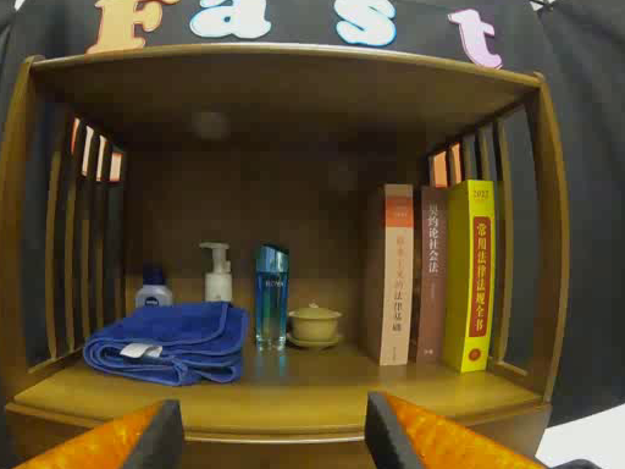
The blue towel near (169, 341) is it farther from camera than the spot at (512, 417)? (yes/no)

Yes.

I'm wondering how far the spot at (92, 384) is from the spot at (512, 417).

447 mm.

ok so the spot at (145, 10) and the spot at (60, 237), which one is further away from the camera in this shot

The spot at (145, 10).

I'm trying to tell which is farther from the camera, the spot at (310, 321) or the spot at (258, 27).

The spot at (258, 27).

